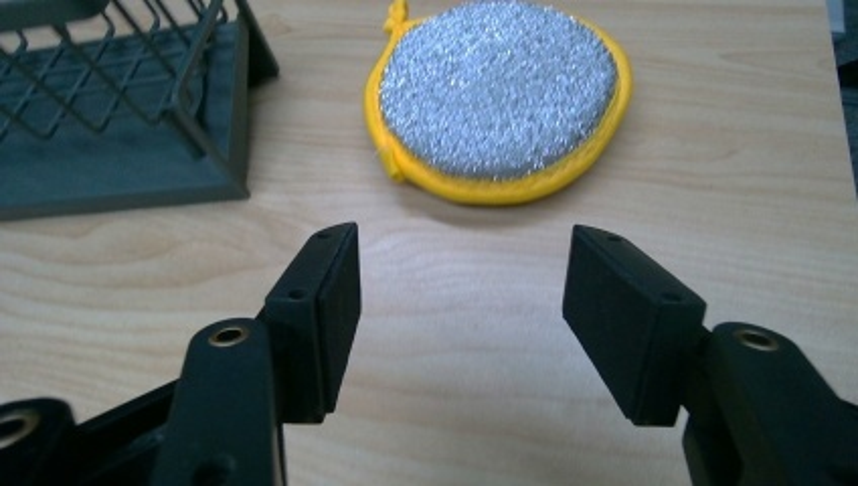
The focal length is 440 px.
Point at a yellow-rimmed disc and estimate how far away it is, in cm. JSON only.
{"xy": [498, 86], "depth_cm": 18.4}
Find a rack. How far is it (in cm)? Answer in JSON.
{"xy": [130, 75], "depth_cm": 21.2}
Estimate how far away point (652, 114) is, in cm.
20.1
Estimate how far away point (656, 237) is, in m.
0.170
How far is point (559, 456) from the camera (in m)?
0.139
